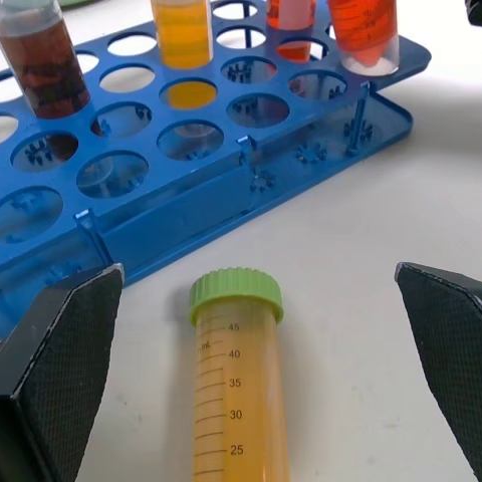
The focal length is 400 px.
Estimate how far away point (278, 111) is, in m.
0.187
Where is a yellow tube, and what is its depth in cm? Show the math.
Position in the image: (238, 396)
Endpoints: (195, 375), (280, 374)
Span in pixels = √((280 − 195)² + (375 − 374)²) = 85 px
Physical span ≈ 2.7 cm
Distance from the camera = focal length × physical span ÷ span in pixels = 400 × 2.7 ÷ 85 = 12.7 cm
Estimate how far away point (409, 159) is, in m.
0.215
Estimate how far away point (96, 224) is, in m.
0.148
